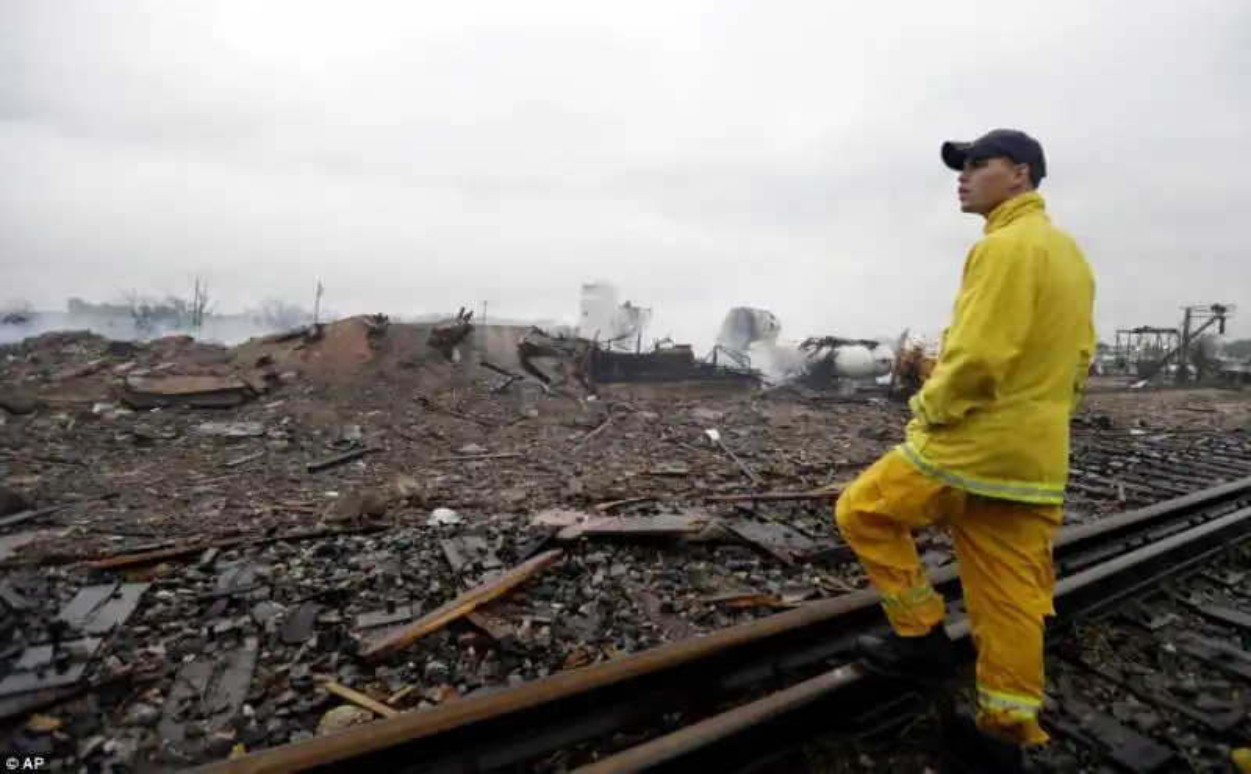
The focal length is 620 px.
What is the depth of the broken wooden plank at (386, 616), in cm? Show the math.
Opposite edges: (354, 623), (420, 612)
Physical size ≈ 35.6 cm
Apparent size = √((420 - 354)² + (623 - 612)²) = 67 px
Distance = focal length · physical size / apparent size = 620 · 35.6 / 67 = 329.4 cm
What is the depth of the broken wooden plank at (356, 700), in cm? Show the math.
Opposite edges: (322, 682), (396, 715)
Physical size ≈ 33.6 cm
Apparent size = √((396 - 322)² + (715 - 682)²) = 81 px
Distance = focal length · physical size / apparent size = 620 · 33.6 / 81 = 257.2 cm
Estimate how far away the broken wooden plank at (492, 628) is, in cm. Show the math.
Opposite edges: (468, 614), (510, 639)
Physical size ≈ 24.7 cm
Apparent size = √((510 - 468)² + (639 - 614)²) = 49 px
Distance = focal length · physical size / apparent size = 620 · 24.7 / 49 = 312.5 cm
